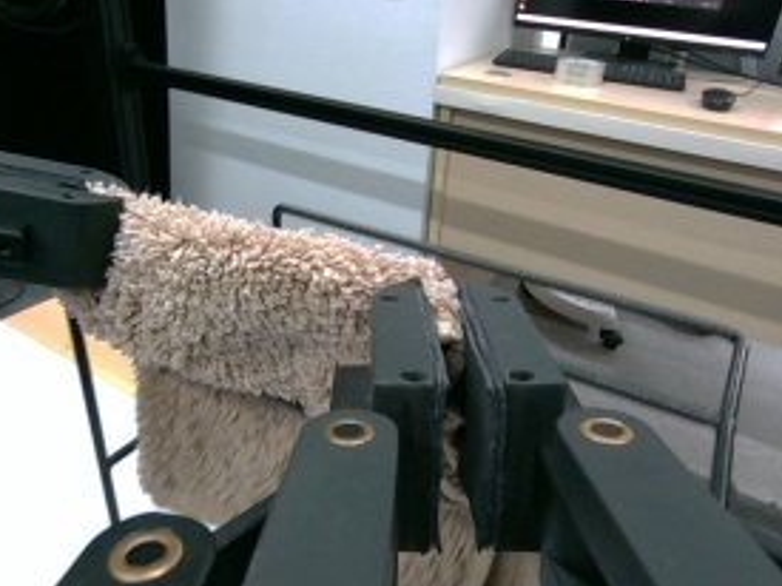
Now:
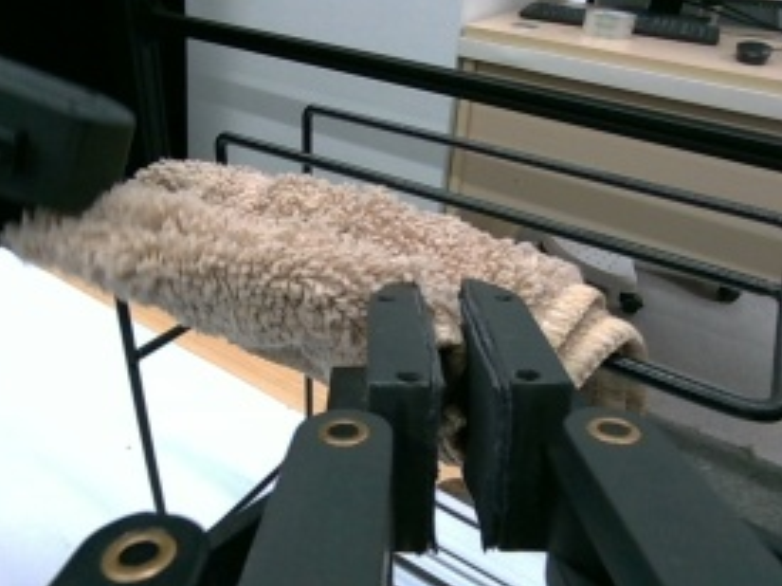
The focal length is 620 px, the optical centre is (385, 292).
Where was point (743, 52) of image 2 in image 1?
[709, 99]
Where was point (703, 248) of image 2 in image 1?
[679, 288]
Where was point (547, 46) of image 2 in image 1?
[522, 94]
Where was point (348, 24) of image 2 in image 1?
[327, 72]
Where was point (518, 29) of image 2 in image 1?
[493, 78]
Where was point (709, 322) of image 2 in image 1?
[689, 356]
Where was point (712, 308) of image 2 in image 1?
[690, 342]
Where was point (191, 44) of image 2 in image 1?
[174, 94]
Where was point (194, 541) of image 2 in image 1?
on the gripper
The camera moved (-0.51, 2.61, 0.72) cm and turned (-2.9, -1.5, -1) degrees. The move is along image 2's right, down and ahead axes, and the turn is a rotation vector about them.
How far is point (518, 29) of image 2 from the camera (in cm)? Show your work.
Same point in image 1: (493, 78)
Lens distortion: small
With the camera's turn undone = (493, 78) rotated by (2.9, 1.5, 1) degrees = (516, 43)
Disparity in y = 43 − 29 = 14 px
Pixels from centre = 43 − 292 = -249 px
Depth = (focal length × move down − pixels from centre × move ahead) ÷ disparity = (620 × 2.61 − (-249) × 0.72) ÷ 14 = (1618.2 − (-179.28)) ÷ 14 = 1797.48 ÷ 14 = 128.4 cm
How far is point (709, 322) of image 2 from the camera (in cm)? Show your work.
Same point in image 1: (689, 356)
Lens distortion: small
With the camera's turn undone = (689, 356) rotated by (2.9, 1.5, 1) degrees = (707, 331)
Disparity in y = 331 − 322 = 9 px, too small to triangulate
Estimated depth ≈ 174.1 cm
